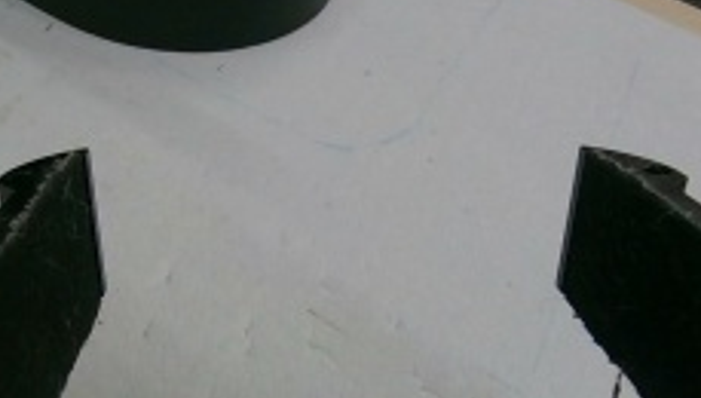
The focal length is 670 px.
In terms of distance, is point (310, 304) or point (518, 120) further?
point (518, 120)

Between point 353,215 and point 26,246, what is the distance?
150 mm

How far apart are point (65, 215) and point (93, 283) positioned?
0.017 meters

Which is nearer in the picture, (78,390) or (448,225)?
(78,390)

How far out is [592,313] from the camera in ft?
0.360

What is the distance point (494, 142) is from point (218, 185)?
112 mm

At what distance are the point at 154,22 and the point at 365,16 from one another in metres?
0.100

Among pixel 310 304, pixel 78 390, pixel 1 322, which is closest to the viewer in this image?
pixel 1 322

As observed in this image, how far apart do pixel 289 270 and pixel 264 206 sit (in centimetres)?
2.6

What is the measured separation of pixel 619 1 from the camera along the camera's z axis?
366 mm

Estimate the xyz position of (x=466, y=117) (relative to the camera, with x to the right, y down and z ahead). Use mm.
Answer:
(45, -32, 274)

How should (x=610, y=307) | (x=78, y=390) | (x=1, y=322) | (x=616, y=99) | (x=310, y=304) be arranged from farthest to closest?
(x=616, y=99) → (x=310, y=304) → (x=78, y=390) → (x=610, y=307) → (x=1, y=322)

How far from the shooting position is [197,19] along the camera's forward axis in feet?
0.817

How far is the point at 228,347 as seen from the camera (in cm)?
18.0

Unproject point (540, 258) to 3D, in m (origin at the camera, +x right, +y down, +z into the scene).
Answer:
(0.063, 0.020, 0.232)

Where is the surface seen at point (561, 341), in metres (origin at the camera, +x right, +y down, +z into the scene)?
(0.064, 0.044, 0.211)

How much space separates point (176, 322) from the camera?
181 millimetres

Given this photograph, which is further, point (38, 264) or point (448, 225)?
point (448, 225)

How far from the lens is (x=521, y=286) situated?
22.2 centimetres

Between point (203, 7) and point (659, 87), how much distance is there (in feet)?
0.685

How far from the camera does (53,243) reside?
8.9cm

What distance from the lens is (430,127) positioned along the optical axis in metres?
0.265

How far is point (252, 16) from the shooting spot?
10.21 inches
